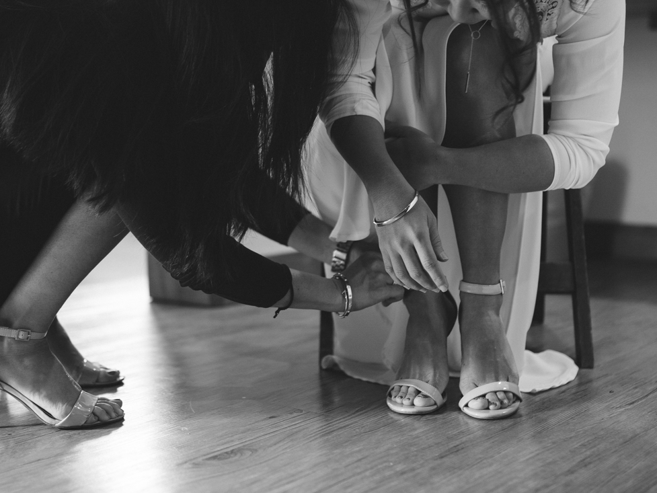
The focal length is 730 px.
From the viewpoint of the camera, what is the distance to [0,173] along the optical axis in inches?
32.9

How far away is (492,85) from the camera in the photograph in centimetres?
98

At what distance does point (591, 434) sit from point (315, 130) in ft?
1.86

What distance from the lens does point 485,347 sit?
96 centimetres

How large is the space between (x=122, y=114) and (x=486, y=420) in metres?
0.56

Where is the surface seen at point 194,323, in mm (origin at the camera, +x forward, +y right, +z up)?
(1511, -278, -159)

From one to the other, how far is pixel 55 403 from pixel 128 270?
1413 millimetres

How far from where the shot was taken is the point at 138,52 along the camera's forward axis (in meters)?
0.73

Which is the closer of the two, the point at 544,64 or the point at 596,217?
the point at 544,64

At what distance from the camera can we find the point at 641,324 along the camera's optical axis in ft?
4.78

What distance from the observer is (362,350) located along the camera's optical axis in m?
1.13

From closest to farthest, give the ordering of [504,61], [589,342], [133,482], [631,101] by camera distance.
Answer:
[133,482] < [504,61] < [589,342] < [631,101]

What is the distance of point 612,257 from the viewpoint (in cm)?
249

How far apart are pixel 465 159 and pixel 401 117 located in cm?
14

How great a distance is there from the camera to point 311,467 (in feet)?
2.45

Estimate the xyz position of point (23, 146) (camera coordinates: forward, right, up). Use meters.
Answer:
(0.75, -0.31, 0.10)

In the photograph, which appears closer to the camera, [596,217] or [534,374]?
[534,374]

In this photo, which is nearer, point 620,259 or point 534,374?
point 534,374

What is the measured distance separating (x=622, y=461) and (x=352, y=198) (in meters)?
0.49

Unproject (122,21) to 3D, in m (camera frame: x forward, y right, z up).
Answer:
(0.72, -0.21, 0.22)

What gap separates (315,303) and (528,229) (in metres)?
0.35

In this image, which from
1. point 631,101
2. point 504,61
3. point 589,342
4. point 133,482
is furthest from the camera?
point 631,101

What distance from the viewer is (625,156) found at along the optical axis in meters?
2.46
